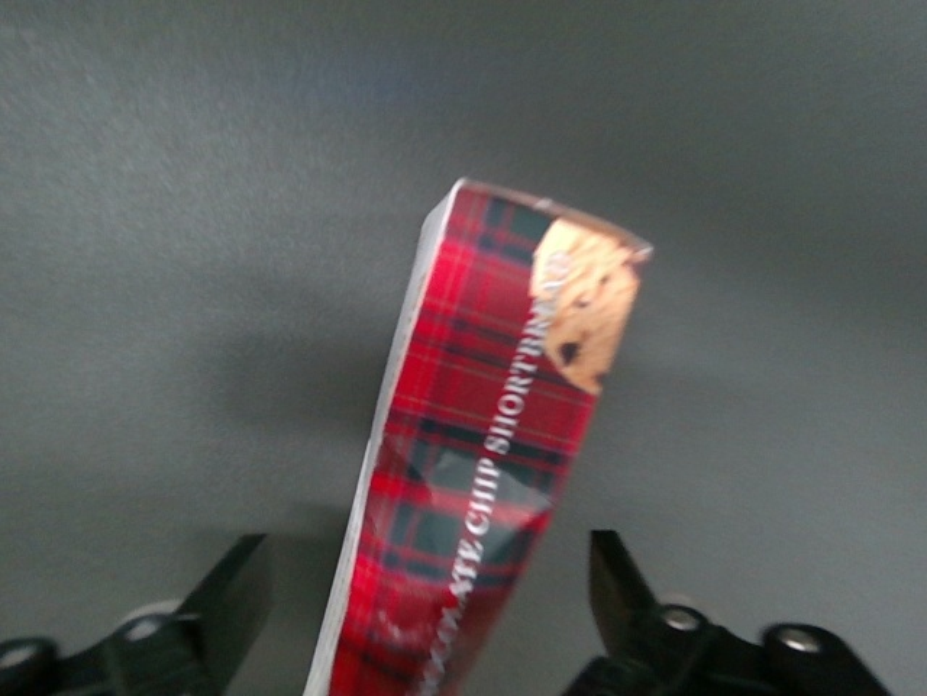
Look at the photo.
Q: Compute the displacement from the fingertips to the tartan box at pixel (484, 435) in the end-effector frame. Use a full sentence.
A: The three-part move needed to put the fingertips on the tartan box at pixel (484, 435) is 17 mm right, 33 mm up and 8 mm back.
